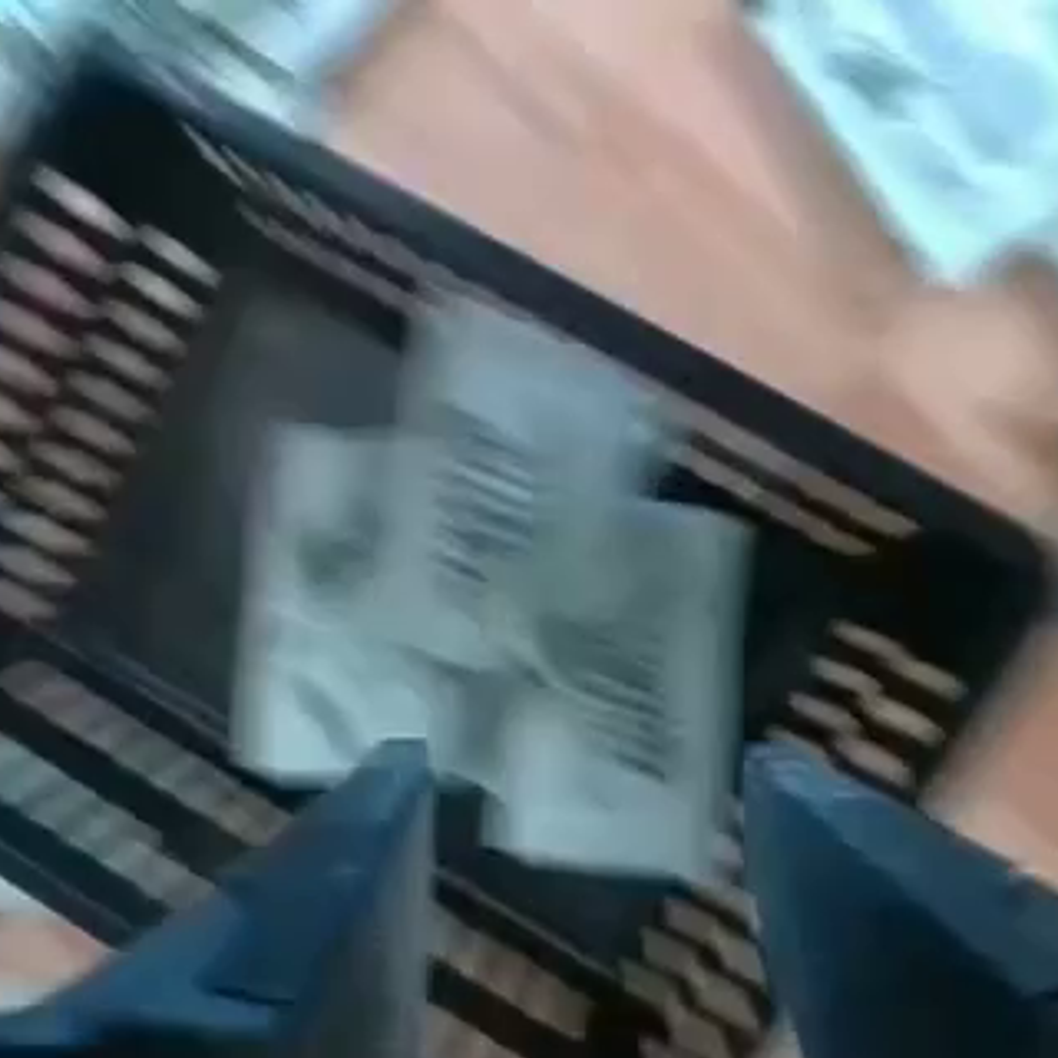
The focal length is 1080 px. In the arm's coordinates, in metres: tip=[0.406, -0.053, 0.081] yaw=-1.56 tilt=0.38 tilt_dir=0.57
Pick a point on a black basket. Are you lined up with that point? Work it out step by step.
Black basket: pixel (203, 266)
Spot straight below the gripper: (650, 691)
Gap right in the picture ≈ -0.083 m
Gap up in the picture ≈ 0.077 m
Picture right, in the arm's axes = (cos(yaw), sin(yaw)) = (cos(-1.56), sin(-1.56)) = (0.011, -1.000)
Picture up, in the arm's axes = (-sin(yaw), cos(yaw)) = (1.000, 0.011)
Move = gap right × picture right + gap up × picture up = -0.083 × (0.011, -1.000) + 0.077 × (1.000, 0.011) = (0.076, 0.084) m
New position = tip + move = (0.406, -0.053) + (0.076, 0.084) = (0.482, 0.031) m
Distance to move = √(0.076² + 0.084²) = 0.113 m
Lined up (within 0.02 m)? 0.113 ≥ 0.02, so no
